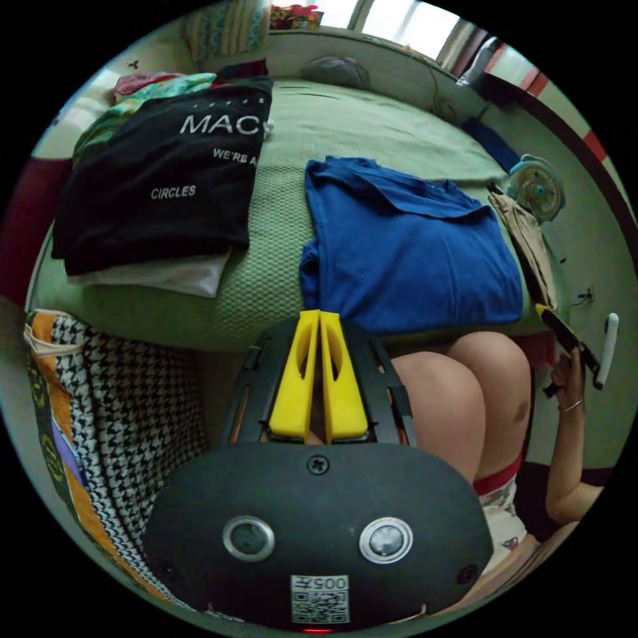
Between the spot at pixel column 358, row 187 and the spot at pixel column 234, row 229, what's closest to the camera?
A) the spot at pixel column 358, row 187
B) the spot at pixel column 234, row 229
B
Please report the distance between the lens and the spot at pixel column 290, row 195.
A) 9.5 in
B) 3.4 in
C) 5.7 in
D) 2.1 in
A
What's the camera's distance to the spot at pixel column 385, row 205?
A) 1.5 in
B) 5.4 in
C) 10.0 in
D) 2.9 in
C
